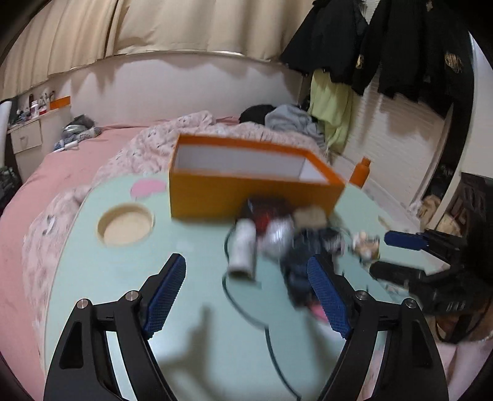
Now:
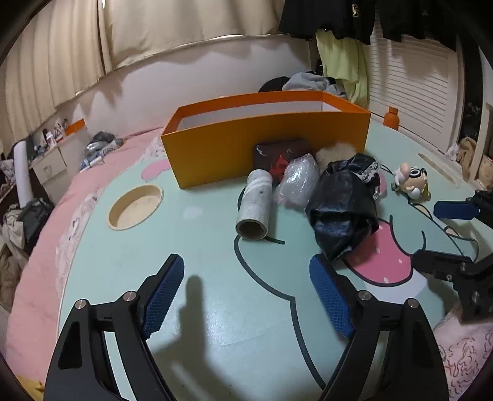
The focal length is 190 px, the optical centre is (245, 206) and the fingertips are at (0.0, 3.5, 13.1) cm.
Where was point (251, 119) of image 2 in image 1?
[249, 180]
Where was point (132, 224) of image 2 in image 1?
[121, 242]
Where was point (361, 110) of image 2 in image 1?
[336, 178]
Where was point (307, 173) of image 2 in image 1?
[286, 234]
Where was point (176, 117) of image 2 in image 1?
[177, 145]
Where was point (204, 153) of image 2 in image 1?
[202, 195]
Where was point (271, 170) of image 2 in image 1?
[256, 221]
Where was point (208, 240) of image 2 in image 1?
[200, 275]
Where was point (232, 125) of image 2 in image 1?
[233, 180]
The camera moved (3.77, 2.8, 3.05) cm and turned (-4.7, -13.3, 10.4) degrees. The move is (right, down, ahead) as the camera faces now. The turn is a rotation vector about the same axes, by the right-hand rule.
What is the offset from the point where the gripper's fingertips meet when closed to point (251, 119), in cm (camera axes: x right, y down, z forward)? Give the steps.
Match in image 1: (249, 180)
Lens distortion: small
Corrected for the turn = (249, 180) rotated by (4.7, 13.3, -10.4) degrees = (288, 158)
Disparity in y = 158 - 119 = 39 px
Pixels from centre = 158 - 206 = -48 px
Depth = (focal length * move down - pixels from centre * move ahead) / disparity = (190 * 2.8 - (-48) * 3.05) / 39 = (532 - (-146.4)) / 39 = 678.4 / 39 = 17.4 cm
Right of the camera ≈ 0.7 cm
Down from the camera ≈ -8.6 cm
From the fingertips = (right, down, depth) - fingertips = (0.7, -8.6, 17.4) - (0.0, 3.5, 13.1) = (0.7, -12.1, 4.3) cm
Between the fingers? no
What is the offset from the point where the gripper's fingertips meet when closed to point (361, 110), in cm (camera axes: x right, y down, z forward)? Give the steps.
Match in image 1: (336, 178)
Lens distortion: too large to triangulate
Estimated depth ≈ 19.0 cm
Right of the camera ≈ 15.2 cm
Down from the camera ≈ -12.6 cm
From the fingertips = (right, down, depth) - fingertips = (15.2, -12.6, 19.0) - (0.0, 3.5, 13.1) = (15.2, -16.1, 5.9) cm
Between the fingers? no
